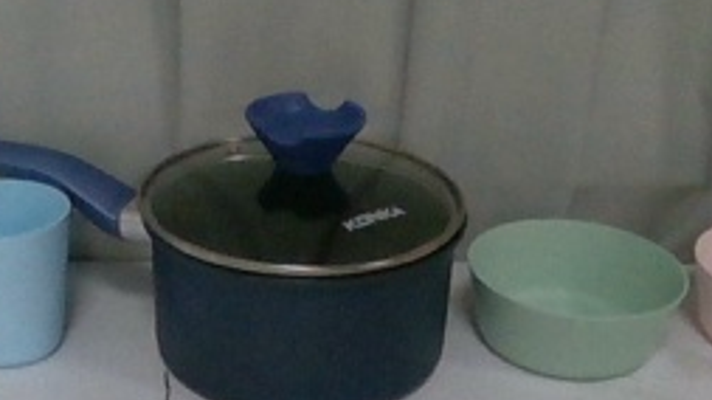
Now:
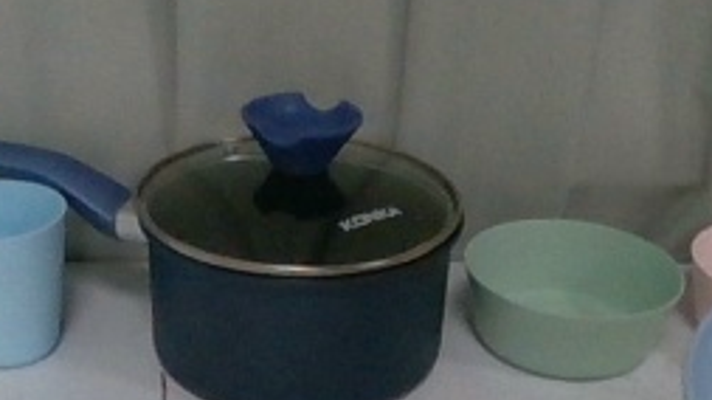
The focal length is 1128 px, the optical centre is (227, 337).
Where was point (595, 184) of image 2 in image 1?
[598, 184]
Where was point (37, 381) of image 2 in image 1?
[41, 380]
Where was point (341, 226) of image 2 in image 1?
[345, 226]
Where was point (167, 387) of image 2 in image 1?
[170, 386]
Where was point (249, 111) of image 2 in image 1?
[252, 111]
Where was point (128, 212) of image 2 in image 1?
[131, 212]
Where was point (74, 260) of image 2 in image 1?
[78, 259]
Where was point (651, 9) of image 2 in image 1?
[655, 10]
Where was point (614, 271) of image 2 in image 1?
[617, 272]
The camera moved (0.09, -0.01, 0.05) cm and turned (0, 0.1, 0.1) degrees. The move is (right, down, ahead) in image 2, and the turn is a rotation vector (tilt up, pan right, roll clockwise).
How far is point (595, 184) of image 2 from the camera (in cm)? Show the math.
In image 1: (598, 184)
Lens distortion: small
Corrected for the turn = (598, 184) rotated by (0, -0.1, -0.1) degrees = (596, 183)
Disparity in x = 596 - 595 = 1 px, too small to triangulate
Depth ≈ 67.8 cm
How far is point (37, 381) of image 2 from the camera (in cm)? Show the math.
In image 1: (41, 380)
Lens distortion: small
Corrected for the turn = (41, 380) rotated by (0, -0.1, -0.1) degrees = (39, 380)
Disparity in x = 39 - 37 = 2 px, too small to triangulate
Depth ≈ 59.9 cm
